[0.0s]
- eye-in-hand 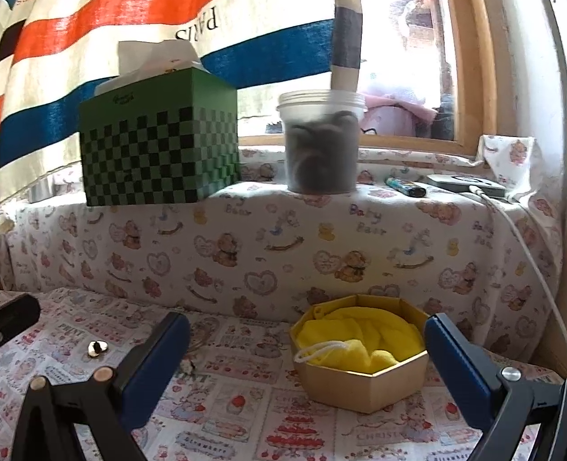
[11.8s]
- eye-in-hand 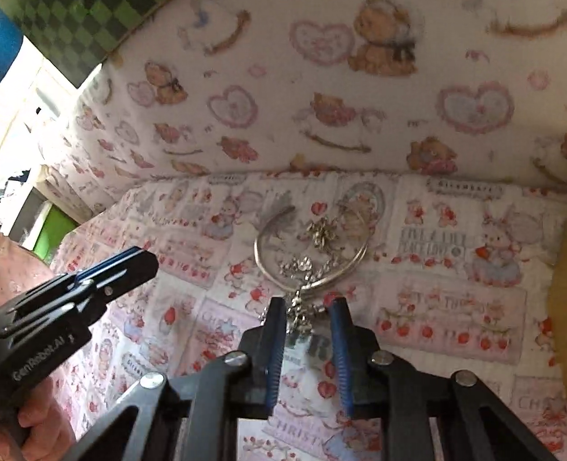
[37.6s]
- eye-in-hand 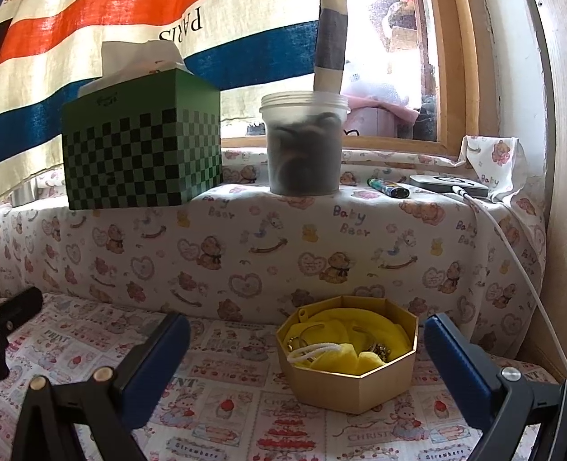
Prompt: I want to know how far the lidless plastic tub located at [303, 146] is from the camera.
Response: The lidless plastic tub located at [303, 146] sits about 10.3 in away.

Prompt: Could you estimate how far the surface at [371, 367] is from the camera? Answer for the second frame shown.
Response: Its depth is about 2.7 in.

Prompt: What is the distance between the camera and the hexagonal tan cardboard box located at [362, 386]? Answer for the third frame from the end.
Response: It's about 6.4 in away.

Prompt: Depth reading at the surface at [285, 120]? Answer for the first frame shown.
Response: Roughly 10.5 in from the viewpoint.

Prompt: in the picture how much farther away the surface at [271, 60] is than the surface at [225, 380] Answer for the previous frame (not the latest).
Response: My estimate is 1.9 in.

